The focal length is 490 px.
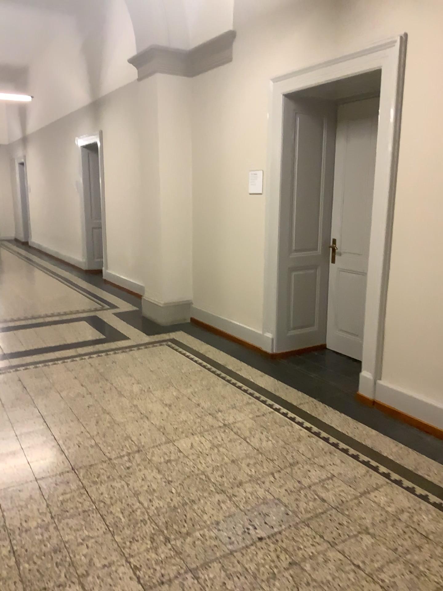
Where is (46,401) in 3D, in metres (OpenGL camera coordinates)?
(-1.27, -0.82, -3.57)

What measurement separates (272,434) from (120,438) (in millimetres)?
957

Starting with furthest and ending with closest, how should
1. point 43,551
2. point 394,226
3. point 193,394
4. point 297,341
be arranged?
1. point 297,341
2. point 193,394
3. point 394,226
4. point 43,551

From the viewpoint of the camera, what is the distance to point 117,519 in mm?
2301

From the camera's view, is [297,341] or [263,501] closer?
[263,501]

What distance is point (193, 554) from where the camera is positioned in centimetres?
210

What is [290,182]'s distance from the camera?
4422mm

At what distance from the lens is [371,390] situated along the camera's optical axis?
141 inches

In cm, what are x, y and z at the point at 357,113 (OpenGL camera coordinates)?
(120, 153, -429)

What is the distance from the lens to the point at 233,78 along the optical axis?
489 cm

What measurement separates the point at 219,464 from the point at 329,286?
2.45 metres

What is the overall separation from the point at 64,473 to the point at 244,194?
3047 millimetres

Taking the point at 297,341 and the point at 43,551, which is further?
the point at 297,341

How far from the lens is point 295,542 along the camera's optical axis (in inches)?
85.5

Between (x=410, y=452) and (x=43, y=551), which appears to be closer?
(x=43, y=551)

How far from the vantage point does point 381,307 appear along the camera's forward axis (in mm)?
3467

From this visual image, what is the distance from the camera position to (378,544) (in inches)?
84.8

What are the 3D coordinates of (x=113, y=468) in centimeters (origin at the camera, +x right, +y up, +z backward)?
(-59, -99, -272)

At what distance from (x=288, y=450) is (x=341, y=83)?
2.72 m

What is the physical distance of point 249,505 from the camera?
242 cm

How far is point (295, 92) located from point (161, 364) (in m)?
2.61

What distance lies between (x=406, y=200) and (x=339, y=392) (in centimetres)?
150

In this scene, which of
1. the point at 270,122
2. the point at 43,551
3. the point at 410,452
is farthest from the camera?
the point at 270,122
